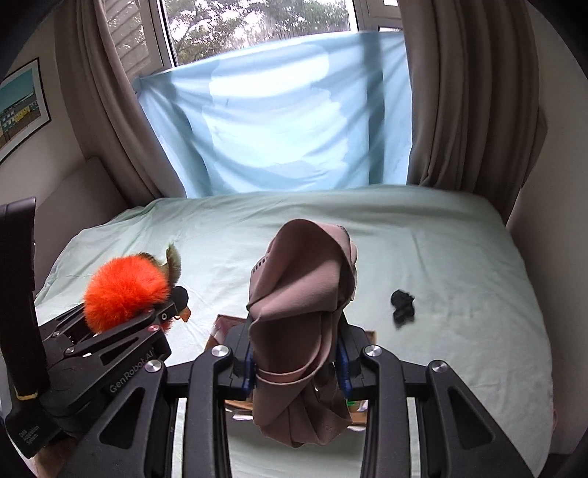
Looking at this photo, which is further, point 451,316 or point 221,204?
point 221,204

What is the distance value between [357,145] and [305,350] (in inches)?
39.65

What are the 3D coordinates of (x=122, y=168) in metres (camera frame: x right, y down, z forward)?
(-0.914, -0.442, 0.883)

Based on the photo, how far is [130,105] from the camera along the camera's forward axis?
0.67 m

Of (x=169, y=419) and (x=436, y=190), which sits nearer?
(x=169, y=419)

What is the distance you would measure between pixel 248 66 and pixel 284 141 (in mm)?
399

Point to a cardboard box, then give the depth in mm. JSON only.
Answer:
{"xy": [221, 327], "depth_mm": 440}

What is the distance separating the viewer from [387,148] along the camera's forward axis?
872 millimetres

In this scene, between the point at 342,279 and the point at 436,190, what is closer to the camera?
the point at 342,279

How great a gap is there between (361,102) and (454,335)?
87.9cm

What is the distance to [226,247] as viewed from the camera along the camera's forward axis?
0.72 meters

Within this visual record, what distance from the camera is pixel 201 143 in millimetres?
998

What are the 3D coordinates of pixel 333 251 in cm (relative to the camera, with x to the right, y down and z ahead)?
(1.6, 0.0, 9.2)

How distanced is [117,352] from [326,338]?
103 millimetres

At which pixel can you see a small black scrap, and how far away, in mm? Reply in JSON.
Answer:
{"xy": [402, 302], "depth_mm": 468}

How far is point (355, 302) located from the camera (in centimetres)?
51.8

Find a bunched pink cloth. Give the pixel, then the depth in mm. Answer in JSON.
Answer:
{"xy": [301, 294], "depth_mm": 85}

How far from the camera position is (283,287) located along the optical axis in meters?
0.09

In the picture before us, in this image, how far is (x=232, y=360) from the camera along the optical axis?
78mm

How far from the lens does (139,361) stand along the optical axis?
0.08 metres
